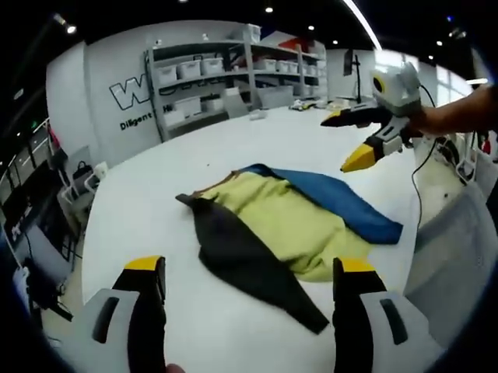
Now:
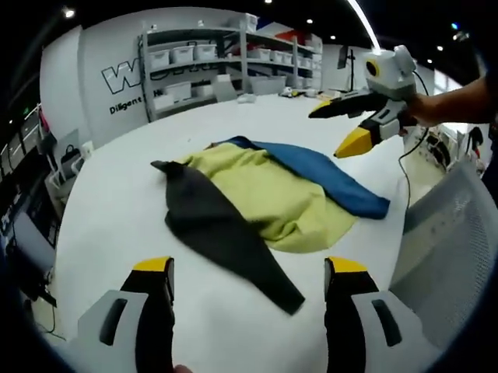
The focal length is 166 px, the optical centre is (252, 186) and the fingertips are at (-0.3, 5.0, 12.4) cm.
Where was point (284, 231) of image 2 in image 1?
[311, 264]
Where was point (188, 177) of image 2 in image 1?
[216, 213]
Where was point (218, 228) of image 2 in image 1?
[252, 266]
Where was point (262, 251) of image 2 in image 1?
[291, 280]
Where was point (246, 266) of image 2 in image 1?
[276, 294]
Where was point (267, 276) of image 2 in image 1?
[294, 301]
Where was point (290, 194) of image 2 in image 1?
[314, 228]
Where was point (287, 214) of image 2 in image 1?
[313, 249]
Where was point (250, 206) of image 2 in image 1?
[279, 243]
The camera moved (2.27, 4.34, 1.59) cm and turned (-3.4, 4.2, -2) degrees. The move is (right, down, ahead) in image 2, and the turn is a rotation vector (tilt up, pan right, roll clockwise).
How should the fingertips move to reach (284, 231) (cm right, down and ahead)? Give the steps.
Same point in image 1: (311, 264)
Lens distortion: too large to triangulate
Depth ≈ 19.5 cm
Right of the camera ≈ 3.9 cm
Down from the camera ≈ 5.5 cm
From the fingertips = (right, down, depth) - fingertips = (3.9, 5.5, 19.5) - (-0.3, 5.0, 12.4) = (4.2, 0.5, 7.1) cm
Between the fingers? no
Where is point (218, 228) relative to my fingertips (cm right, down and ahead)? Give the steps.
Same point in image 1: (252, 266)
Lens distortion: too large to triangulate
Depth ≈ 19.0 cm
Right of the camera ≈ -4.0 cm
Down from the camera ≈ 5.0 cm
From the fingertips = (right, down, depth) - fingertips = (-4.0, 5.0, 19.0) - (-0.3, 5.0, 12.4) = (-3.7, 0.0, 6.6) cm
Between the fingers? no
